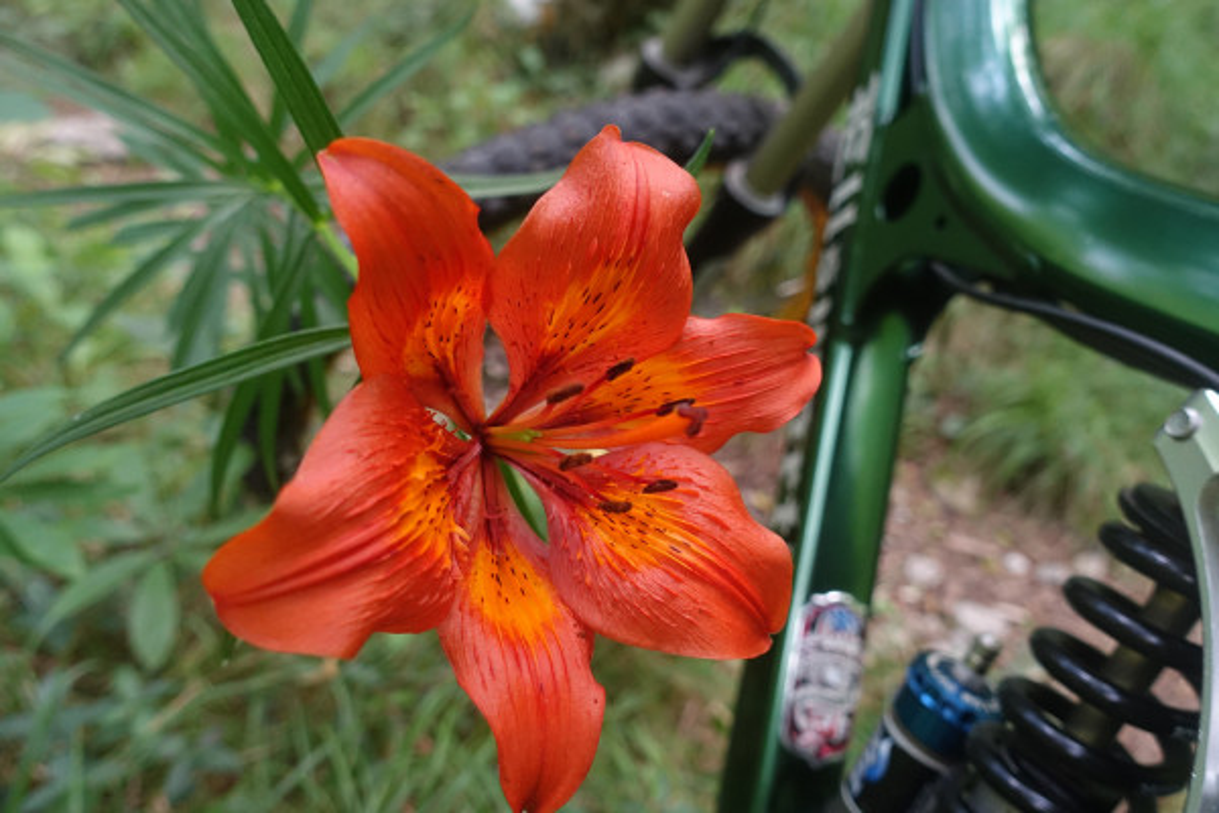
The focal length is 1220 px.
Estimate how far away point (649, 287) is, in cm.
21.4
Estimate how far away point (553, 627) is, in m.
0.207
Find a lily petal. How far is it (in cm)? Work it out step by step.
Pixel: (594, 271)
Endpoints: (508, 419), (659, 153)
Size in the image = sqrt((659 - 508)^2 + (419 - 153)^2) = 306 px
Real size ≈ 5.3 cm
Depth = focal length * real size / size in the image = 1220 * 5.3 / 306 = 21.1 cm
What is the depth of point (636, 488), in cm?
22.1
